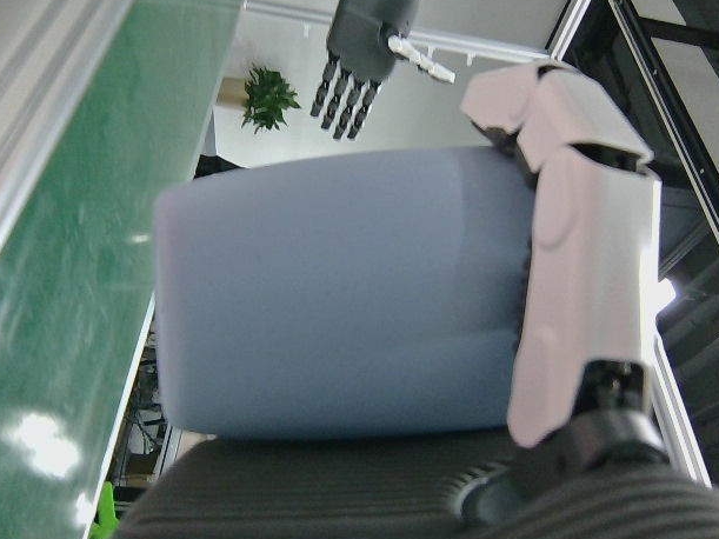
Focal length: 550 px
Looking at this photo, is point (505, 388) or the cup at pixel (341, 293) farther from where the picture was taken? Probably the cup at pixel (341, 293).
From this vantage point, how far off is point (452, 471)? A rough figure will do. Its depth is about 13 centimetres.
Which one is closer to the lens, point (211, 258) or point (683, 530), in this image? I'd say point (683, 530).
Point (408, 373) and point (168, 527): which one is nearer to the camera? point (168, 527)
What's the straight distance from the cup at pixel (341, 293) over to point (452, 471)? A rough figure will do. Close to 8 centimetres.
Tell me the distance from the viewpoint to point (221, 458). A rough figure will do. The depth is 14 centimetres.
